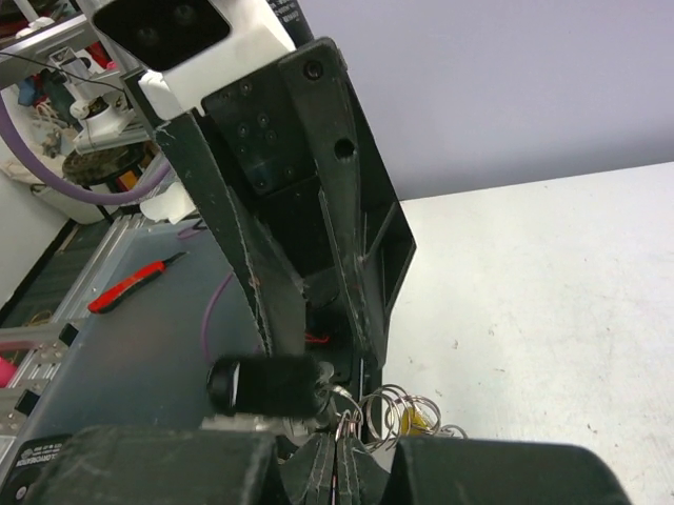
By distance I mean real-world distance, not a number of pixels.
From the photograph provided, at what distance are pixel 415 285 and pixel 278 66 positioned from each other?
0.470 meters

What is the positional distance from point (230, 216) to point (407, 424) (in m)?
0.371

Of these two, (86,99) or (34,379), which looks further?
(86,99)

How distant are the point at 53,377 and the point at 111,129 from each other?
2.636 ft

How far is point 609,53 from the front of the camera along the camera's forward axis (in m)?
0.575

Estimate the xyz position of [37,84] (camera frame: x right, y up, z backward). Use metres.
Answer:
(-1.477, 0.825, -2.033)

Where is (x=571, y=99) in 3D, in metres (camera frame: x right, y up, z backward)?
(0.360, 0.231, -0.626)

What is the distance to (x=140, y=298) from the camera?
27.19 inches

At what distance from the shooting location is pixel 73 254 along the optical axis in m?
2.046

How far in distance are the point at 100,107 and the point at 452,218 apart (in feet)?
3.573

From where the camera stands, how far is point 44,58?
67.8cm

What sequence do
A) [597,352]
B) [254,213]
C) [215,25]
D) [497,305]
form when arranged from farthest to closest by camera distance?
[497,305] → [597,352] → [254,213] → [215,25]

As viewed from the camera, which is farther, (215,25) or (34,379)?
(34,379)

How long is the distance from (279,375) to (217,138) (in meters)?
0.091

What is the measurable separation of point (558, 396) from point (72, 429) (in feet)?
1.983

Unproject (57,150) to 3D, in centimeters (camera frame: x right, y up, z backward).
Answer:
(-140.5, 50.6, -207.4)

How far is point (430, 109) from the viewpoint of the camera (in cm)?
66.2

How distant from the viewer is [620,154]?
682 mm

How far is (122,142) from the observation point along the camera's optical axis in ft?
3.911

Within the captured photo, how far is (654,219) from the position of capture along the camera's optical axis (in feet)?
1.791

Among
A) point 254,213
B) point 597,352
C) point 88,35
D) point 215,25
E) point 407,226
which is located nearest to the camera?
point 215,25

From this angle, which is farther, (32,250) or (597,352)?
(32,250)

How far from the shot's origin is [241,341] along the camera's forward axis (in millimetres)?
583
